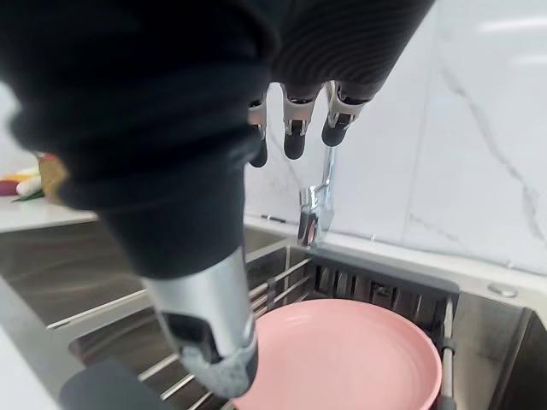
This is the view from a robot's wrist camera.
1. I'm trying to tell which is farther from the camera, the pink plate at <342, 354> or pixel <393, 398>.
the pink plate at <342, 354>
2. How much distance lies between pixel <191, 237> and pixel <424, 97>, point to point?
approximately 0.480 m
3. For the log: distance between pixel <340, 17> and the pink plate at <342, 354>?
approximately 0.299 m
